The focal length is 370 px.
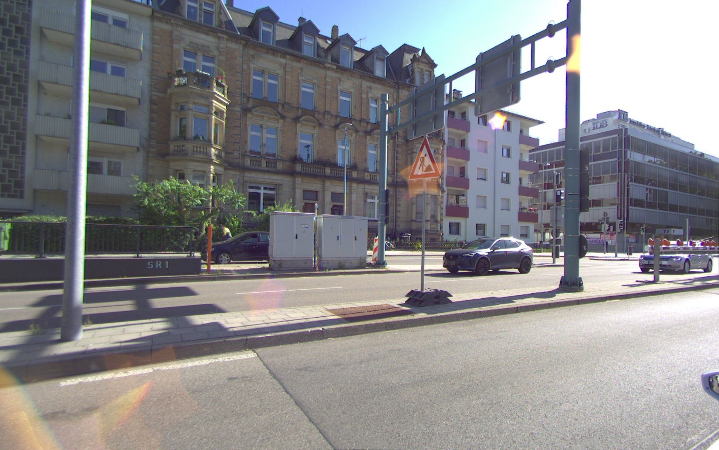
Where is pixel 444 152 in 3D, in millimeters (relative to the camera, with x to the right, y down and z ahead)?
(7954, -7008, 35547)

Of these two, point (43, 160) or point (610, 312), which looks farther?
point (43, 160)

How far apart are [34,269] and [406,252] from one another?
66.1ft

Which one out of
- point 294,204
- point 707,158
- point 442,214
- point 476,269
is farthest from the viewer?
point 707,158

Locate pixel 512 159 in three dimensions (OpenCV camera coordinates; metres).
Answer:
(16.49, -7.17, 40.47)

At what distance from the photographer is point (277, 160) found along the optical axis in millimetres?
27324

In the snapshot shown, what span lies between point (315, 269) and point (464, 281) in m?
5.61

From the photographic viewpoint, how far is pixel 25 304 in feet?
24.2

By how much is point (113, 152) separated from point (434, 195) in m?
23.8

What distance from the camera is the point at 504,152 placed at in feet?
134

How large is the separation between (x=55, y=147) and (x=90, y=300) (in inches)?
724

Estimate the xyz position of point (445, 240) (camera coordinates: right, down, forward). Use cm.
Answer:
(707, 107, 3155)

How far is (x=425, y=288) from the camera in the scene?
9970 millimetres

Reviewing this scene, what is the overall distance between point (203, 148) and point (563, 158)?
20.5m

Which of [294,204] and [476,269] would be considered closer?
[476,269]

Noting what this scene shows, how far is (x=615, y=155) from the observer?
2066 inches

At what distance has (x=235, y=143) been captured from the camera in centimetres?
2556

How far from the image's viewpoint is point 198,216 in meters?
22.2

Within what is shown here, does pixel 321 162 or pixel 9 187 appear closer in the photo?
pixel 9 187

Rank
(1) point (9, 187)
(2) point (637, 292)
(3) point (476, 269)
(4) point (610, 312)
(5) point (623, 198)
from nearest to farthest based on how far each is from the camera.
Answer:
(4) point (610, 312), (2) point (637, 292), (3) point (476, 269), (1) point (9, 187), (5) point (623, 198)

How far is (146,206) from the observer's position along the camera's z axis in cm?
2067

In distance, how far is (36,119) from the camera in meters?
19.4

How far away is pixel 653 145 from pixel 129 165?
68.0 metres
